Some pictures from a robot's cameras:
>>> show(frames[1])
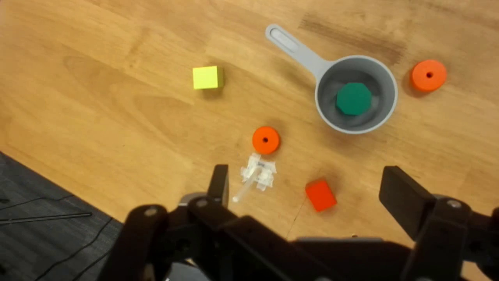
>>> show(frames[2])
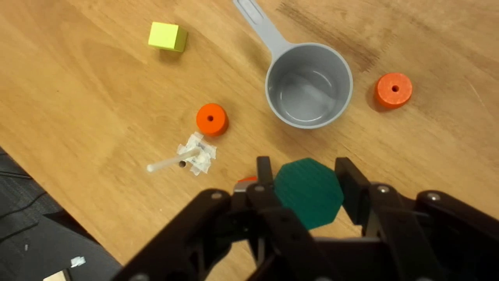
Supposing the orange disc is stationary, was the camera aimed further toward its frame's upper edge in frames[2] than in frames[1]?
no

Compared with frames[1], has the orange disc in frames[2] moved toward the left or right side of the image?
right

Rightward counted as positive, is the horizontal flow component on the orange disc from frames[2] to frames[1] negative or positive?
negative

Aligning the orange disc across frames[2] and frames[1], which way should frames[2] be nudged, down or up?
down

